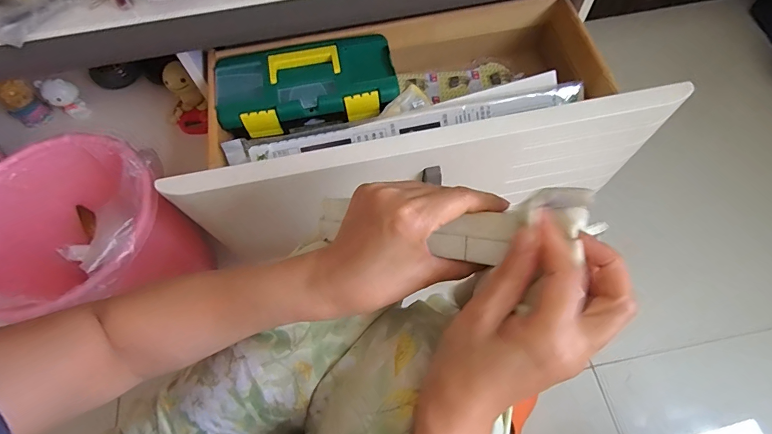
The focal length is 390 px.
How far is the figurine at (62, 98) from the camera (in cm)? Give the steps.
Opposite edges: (35, 81), (91, 113)
True size ≈ 12.0 cm
Size in pixels = √((91 - 35)² + (113 - 81)²) = 64 px
Depth = focal length · true size / size in pixels = 390 · 12.0 / 64 = 73.1 cm
